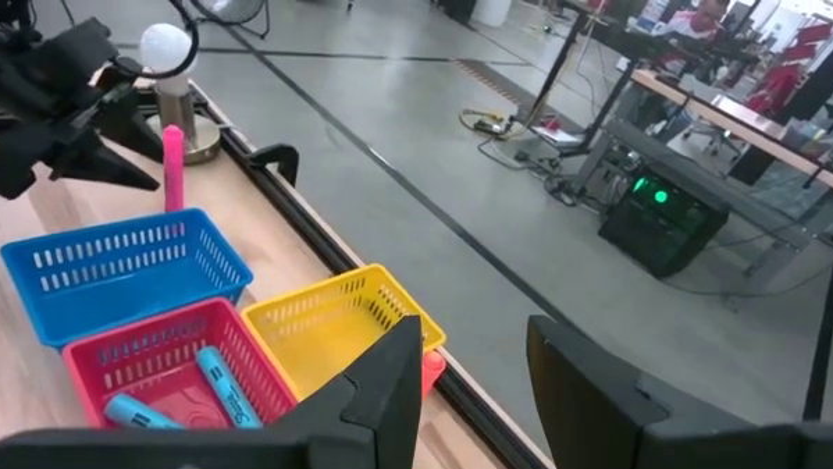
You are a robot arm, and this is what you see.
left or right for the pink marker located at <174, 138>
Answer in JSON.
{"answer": "left"}
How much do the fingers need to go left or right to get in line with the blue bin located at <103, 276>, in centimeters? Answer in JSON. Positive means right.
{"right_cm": -31.1}
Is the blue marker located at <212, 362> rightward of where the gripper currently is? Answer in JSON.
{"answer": false}
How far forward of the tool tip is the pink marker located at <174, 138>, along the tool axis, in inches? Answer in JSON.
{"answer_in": 13.3}
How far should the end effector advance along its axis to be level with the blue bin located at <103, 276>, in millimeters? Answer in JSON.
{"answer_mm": 278}
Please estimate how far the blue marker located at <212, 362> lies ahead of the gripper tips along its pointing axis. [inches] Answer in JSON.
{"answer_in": 8.5}
